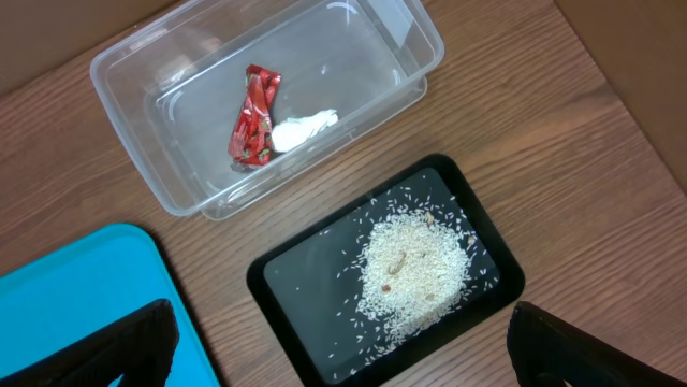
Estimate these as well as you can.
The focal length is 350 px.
### Estimate depth: the spot at (x=27, y=26). (Unit: inches)
14.9 inches or so.

### Where along the depth axis is the spot at (x=112, y=368), counting from the camera? (Unit: inches)
Roughly 2.8 inches.

### In the actual world, the spot at (x=41, y=200) is how far from the spot at (x=112, y=368)? (Unit: inches)
I get 19.4 inches.

### From the spot at (x=90, y=237), how far is the spot at (x=28, y=140)? (Unit: inches)
They're about 6.2 inches apart.

### What's the z-distance of the spot at (x=90, y=237) from the camera? (Unit: inches)
16.3 inches from the camera.

### If you measured straight from the spot at (x=348, y=368) to the spot at (x=27, y=26) with a ruler, what would you get? (Unit: inches)
It comes to 20.8 inches.

### How far is the spot at (x=348, y=368) from where the picture was taken? (Unit: inches)
16.3 inches, roughly.

### In this photo, does the spot at (x=41, y=200) lie less than 30 inches from the point the shot was taken from?
yes

